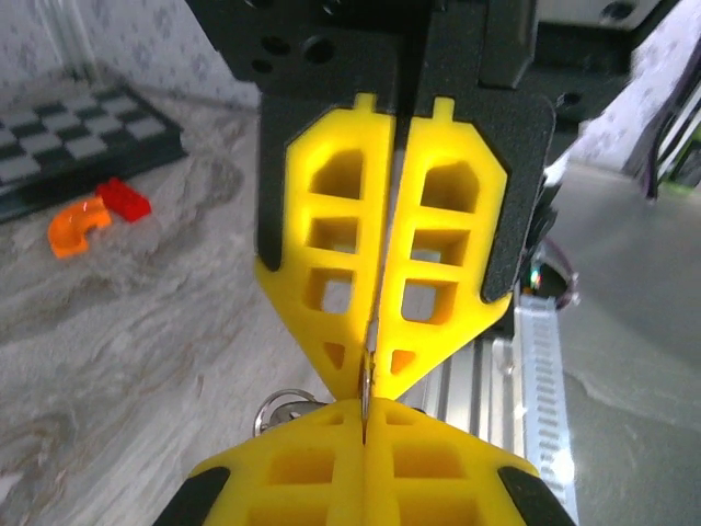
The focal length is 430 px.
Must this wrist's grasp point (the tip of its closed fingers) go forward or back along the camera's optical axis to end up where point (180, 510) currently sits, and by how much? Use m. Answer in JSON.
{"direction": "back", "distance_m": 0.038}

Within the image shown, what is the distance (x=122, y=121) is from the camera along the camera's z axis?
1.955 feet

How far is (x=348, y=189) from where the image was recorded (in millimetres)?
100

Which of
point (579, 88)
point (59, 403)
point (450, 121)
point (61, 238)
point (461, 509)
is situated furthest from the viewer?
point (61, 238)

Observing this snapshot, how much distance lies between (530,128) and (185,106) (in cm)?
75.5

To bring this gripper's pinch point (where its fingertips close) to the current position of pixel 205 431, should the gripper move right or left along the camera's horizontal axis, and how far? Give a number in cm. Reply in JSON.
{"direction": "left", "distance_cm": 12.5}

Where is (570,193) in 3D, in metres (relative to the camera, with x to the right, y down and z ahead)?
(0.322, -0.106, 0.643)

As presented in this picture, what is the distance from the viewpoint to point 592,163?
2.311 feet

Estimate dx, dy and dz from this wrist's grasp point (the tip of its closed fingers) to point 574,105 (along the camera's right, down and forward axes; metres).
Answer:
(0.055, -0.076, 0.017)

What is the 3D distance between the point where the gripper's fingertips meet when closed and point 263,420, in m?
0.295

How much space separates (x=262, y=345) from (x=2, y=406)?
21.4cm

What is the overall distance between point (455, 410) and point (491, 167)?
13.54 inches

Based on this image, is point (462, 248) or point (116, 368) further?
point (116, 368)

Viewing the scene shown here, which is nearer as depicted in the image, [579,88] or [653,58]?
[579,88]

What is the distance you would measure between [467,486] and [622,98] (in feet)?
2.436

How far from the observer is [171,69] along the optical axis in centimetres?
78.4

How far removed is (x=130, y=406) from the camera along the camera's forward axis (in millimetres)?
359

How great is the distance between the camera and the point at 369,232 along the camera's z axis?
85 millimetres

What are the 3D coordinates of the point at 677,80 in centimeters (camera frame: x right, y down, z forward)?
(45.5, -25.9, 60.1)

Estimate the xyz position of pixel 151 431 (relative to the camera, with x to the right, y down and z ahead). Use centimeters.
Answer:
(-16.6, 13.6, 34.6)

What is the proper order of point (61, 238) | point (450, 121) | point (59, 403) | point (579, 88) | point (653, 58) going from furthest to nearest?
point (653, 58)
point (61, 238)
point (59, 403)
point (579, 88)
point (450, 121)

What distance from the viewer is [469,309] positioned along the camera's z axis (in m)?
0.087

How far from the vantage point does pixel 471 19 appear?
0.075m

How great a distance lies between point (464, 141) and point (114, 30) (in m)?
0.904

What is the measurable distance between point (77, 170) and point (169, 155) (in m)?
0.120

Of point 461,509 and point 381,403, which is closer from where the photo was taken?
point 461,509

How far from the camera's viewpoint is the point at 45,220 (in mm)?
502
